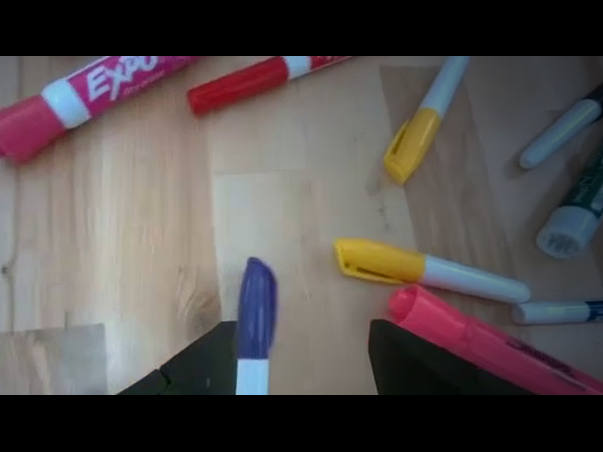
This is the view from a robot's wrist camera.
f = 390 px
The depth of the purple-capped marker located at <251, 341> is 13.8 cm.
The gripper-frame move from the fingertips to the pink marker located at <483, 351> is 7.1 cm right, 2.3 cm down and 3.2 cm forward.
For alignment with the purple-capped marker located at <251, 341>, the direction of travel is left.
